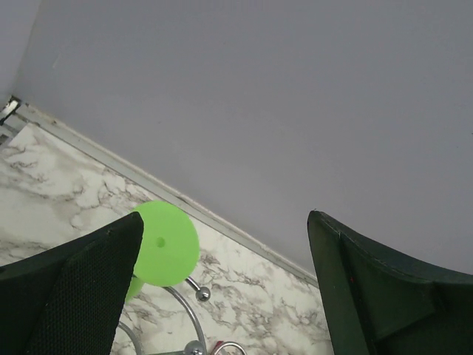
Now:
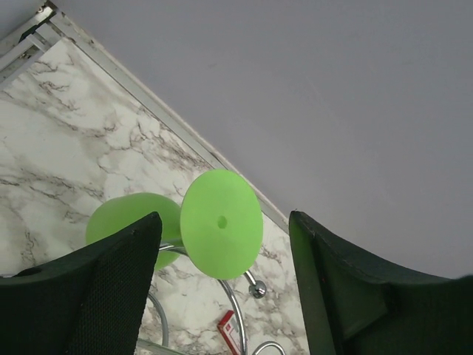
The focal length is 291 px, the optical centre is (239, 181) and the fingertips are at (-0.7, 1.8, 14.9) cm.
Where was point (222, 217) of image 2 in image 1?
[160, 238]
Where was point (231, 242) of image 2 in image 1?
[169, 257]
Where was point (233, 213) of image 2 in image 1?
[169, 233]
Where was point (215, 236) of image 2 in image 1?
[156, 253]
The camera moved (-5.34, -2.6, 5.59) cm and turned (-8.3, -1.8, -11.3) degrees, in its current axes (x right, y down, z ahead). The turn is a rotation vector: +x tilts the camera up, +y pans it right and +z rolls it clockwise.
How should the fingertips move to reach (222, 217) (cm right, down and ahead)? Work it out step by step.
Match in image 1: (160, 238)
Lens distortion: small
Without the rotation = (160, 238) rotated by (8.3, 1.8, 11.3) degrees = (165, 180)
Disparity in x = 165 - 222 = -57 px
Pixels from centre = 165 - 239 = -74 px
Depth = (focal length * move right - pixels from centre * move ahead) / disparity = (291 * (-5.34) - (-74) * 5.59) / (-57) = (-1553.94 - (-413.66)) / (-57) = -1140.28 / (-57) = 20.0 cm
Right of the camera = (x - centre x) * depth / focal length = (222 - 239) * 20.0 / 291 = -1.2 cm
Down from the camera = (y - centre y) * depth / focal length = (217 - 181) * 20.0 / 291 = 2.5 cm
From the fingertips = (right, down, depth) - fingertips = (-1.2, 2.5, 20.0) - (-0.7, 1.8, 14.9) = (-0.5, 0.7, 5.1) cm
Is that point where the fingertips would close? no
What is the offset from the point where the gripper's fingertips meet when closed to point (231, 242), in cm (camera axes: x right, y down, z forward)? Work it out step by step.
Match in image 1: (169, 257)
Lens distortion: small
Without the rotation = (169, 257) rotated by (8.3, 1.8, 11.3) degrees = (171, 199)
Disparity in x = 171 - 231 = -60 px
Pixels from centre = 171 - 239 = -68 px
Depth = (focal length * move right - pixels from centre * move ahead) / disparity = (291 * (-5.34) - (-68) * 5.59) / (-60) = (-1553.94 - (-380.12)) / (-60) = -1173.82 / (-60) = 19.6 cm
Right of the camera = (x - centre x) * depth / focal length = (231 - 239) * 19.6 / 291 = -0.5 cm
Down from the camera = (y - centre y) * depth / focal length = (242 - 181) * 19.6 / 291 = 4.1 cm
From the fingertips = (right, down, depth) - fingertips = (-0.5, 4.1, 19.6) - (-0.7, 1.8, 14.9) = (0.2, 2.3, 4.7) cm
Is that point where the fingertips would close? no
